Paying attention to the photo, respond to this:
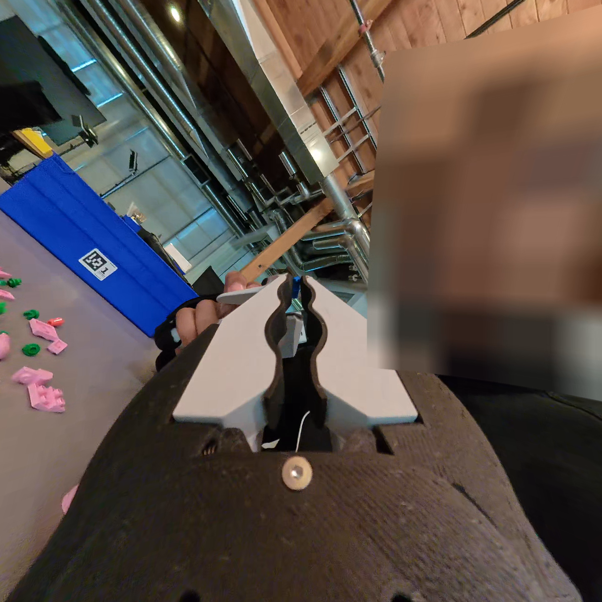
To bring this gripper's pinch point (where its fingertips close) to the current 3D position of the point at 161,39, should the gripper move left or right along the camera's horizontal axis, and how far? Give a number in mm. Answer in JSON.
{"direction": "left", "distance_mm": 2014}

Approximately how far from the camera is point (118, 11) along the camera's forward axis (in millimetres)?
3653

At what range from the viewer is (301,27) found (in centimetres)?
264.8

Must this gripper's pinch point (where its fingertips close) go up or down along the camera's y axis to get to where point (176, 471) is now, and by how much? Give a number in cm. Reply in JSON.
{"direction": "down", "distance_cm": 4.8}

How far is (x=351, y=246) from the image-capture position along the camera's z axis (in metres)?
3.02

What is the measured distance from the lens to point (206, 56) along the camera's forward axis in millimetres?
3594

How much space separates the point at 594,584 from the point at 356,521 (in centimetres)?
22.9

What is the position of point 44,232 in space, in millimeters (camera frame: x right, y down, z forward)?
(-361, -96, 356)

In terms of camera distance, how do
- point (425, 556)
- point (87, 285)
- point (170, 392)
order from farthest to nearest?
point (87, 285) > point (170, 392) > point (425, 556)

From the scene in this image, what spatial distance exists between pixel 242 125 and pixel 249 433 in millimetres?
5055

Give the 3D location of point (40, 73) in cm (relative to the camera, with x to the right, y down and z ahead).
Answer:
(-425.8, -372.4, 413.5)

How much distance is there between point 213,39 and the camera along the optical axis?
10.815 ft

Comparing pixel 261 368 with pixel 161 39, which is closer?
pixel 261 368

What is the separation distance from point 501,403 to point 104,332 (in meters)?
0.44

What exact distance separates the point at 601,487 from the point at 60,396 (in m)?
0.37

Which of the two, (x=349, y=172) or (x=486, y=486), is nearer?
(x=486, y=486)

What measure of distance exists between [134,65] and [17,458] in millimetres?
6347

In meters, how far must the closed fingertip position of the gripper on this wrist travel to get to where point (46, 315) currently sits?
0.24

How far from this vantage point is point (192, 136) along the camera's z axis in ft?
15.17

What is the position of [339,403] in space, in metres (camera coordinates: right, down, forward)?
(0.010, 0.028, 0.068)

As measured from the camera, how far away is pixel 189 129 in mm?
4549

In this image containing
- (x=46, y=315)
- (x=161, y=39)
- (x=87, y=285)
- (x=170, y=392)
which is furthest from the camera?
(x=161, y=39)

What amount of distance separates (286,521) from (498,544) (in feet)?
0.12

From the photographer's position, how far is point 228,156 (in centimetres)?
440.1

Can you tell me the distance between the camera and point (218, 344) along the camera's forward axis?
0.09 meters

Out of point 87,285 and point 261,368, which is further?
point 87,285

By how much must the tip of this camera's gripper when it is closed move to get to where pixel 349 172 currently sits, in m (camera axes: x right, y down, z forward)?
(0.648, -1.710, 3.247)
